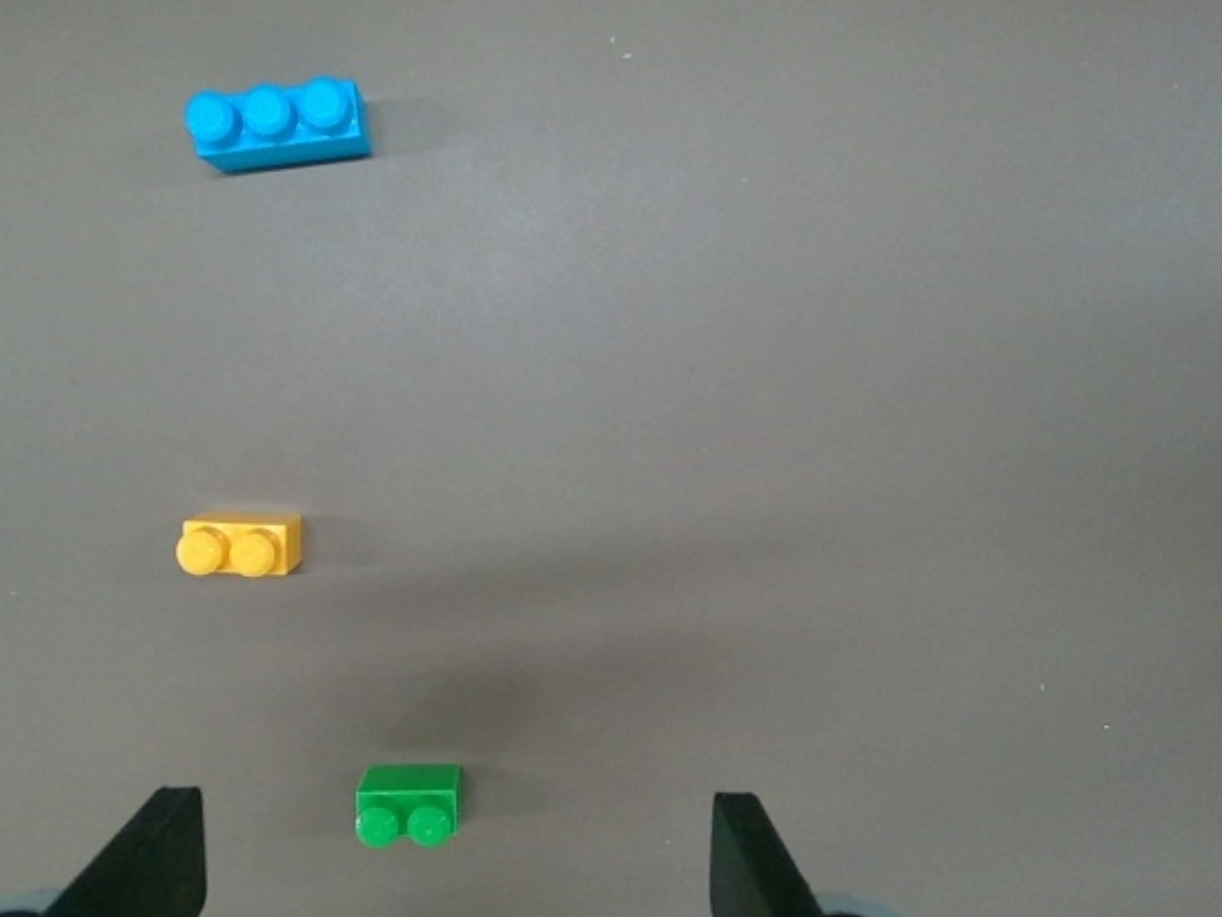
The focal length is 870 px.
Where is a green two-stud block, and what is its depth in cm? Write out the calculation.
Location: (403, 800)
Edges: (357, 806), (459, 806)
Apparent size = 459 − 357 = 102 px
Physical size ≈ 6.3 cm
Depth = focal length × physical size ÷ apparent size = 870 × 6.3 ÷ 102 = 53.7 cm
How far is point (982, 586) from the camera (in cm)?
55.8
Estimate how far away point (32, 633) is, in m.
0.562
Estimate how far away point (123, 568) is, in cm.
55.6
